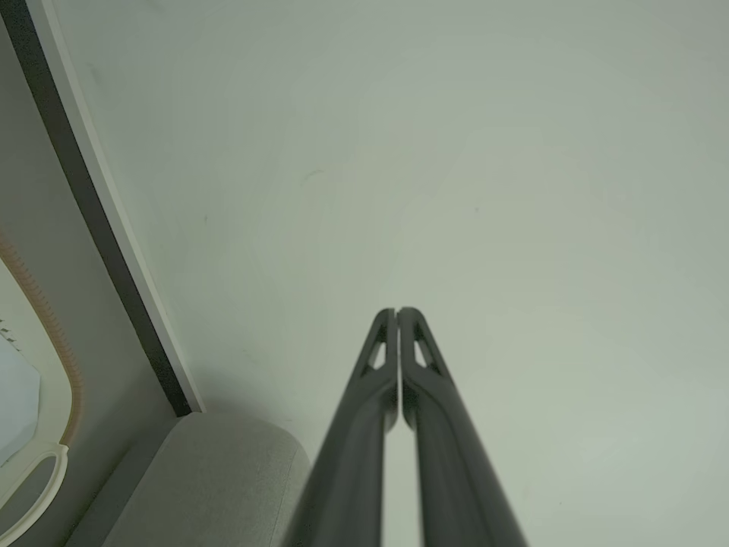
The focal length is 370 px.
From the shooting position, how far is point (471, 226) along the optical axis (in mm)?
558

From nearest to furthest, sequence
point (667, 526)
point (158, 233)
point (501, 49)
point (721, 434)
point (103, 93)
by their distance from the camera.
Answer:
point (501, 49) < point (103, 93) < point (158, 233) < point (721, 434) < point (667, 526)

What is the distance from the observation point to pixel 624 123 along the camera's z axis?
46.6cm

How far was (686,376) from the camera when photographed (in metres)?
0.656

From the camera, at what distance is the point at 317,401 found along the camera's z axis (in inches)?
30.95

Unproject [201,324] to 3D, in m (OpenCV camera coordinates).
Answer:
(-0.303, 0.095, 0.705)

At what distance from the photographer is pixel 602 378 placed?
2.232ft

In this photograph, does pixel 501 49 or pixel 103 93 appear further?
pixel 103 93

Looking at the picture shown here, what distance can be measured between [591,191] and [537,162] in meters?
0.095

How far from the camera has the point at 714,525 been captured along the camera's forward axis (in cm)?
91.2

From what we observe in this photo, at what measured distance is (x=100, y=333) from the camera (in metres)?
0.642

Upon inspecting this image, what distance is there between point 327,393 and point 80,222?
0.525 m

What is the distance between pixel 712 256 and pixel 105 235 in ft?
3.202

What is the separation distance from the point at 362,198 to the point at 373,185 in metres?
0.025

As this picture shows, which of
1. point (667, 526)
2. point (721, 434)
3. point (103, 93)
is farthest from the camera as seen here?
point (667, 526)

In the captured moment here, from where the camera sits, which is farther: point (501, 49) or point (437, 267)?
point (437, 267)

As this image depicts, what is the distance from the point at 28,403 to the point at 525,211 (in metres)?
0.667

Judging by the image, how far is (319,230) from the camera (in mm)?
585

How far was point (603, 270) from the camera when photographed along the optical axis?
0.572 meters

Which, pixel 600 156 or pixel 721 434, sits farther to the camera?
pixel 721 434

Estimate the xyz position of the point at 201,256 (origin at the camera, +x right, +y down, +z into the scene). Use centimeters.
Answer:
(-26.8, -2.8, 63.0)

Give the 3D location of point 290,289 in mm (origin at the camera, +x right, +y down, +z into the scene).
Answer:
(-126, 27, 645)

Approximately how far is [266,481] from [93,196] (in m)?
0.521
